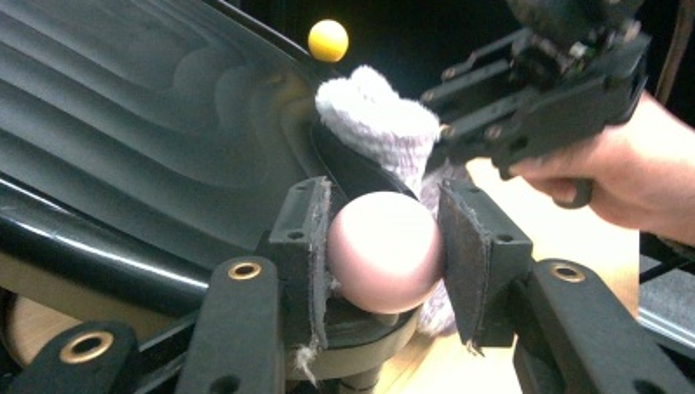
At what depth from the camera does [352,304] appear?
0.100 meters

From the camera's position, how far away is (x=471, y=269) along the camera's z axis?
0.260 ft

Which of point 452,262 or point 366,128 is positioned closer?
point 452,262

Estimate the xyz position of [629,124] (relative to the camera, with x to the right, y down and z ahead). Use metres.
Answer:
(0.139, -0.035, 0.184)

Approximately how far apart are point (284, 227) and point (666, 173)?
0.683 ft

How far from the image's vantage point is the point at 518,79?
197 millimetres

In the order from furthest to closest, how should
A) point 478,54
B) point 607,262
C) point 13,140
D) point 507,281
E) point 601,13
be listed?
point 607,262, point 478,54, point 601,13, point 13,140, point 507,281

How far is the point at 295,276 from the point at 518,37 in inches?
7.68

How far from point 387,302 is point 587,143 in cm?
15.2

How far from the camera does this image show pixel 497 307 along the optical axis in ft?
0.243

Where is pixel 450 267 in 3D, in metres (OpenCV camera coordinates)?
(0.026, 0.018, 0.094)

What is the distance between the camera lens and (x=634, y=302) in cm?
29.4

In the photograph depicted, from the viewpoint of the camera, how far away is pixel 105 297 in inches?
3.50

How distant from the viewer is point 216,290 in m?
0.065

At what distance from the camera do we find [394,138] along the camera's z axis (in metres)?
0.181

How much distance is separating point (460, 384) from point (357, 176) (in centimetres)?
13.3

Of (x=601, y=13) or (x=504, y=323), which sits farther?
(x=601, y=13)

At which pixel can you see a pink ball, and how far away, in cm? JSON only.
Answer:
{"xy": [384, 250], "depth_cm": 9.1}
